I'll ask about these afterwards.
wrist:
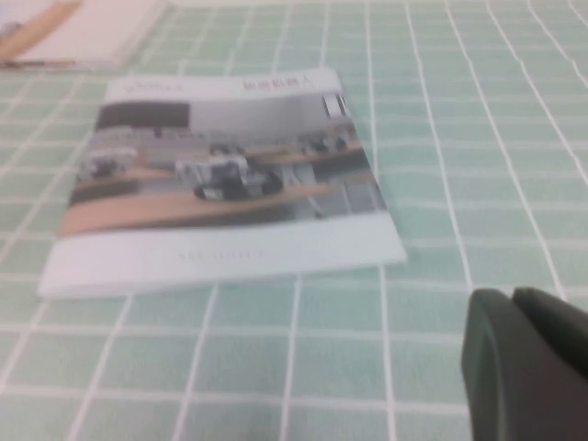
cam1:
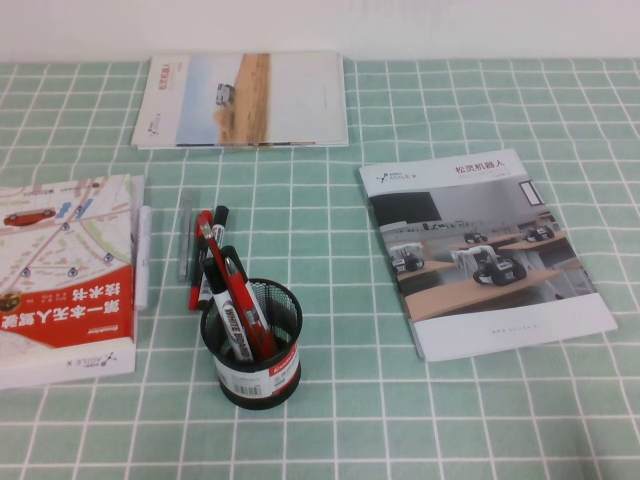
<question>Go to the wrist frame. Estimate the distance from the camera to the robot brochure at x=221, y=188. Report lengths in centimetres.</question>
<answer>The depth is 38.1 centimeters.</answer>
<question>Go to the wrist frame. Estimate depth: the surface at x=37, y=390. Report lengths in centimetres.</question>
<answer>26.7 centimeters from the camera.</answer>
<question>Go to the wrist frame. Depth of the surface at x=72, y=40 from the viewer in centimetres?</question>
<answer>The camera is 61.3 centimeters from the surface at x=72, y=40.</answer>
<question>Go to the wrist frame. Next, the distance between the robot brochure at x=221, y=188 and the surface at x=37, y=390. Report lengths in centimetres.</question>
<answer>17.2 centimeters</answer>
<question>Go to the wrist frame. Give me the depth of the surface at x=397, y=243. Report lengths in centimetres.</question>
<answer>Its depth is about 33.2 centimeters.</answer>
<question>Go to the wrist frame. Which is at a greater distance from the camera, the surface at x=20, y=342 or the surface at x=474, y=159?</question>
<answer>The surface at x=474, y=159 is the more distant one.</answer>
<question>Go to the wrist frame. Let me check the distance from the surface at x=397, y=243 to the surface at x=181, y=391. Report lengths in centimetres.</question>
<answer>I get 15.1 centimeters.</answer>
